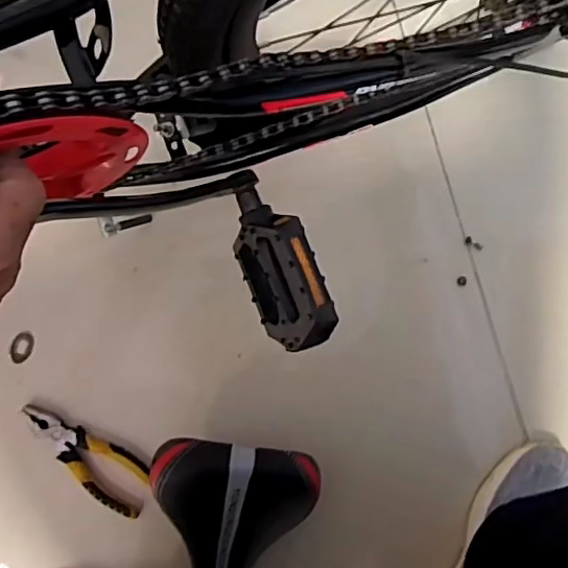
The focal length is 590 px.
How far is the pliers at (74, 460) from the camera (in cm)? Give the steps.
Edges: (23, 406), (147, 484)
Physical span across the line of sight ~ 15.8 cm
Span in the image = sqrt((147 - 23)**2 + (484 - 406)**2) = 146 px
Depth = focal length * physical span / span in the image = 590 * 15.8 / 146 = 63.8 cm
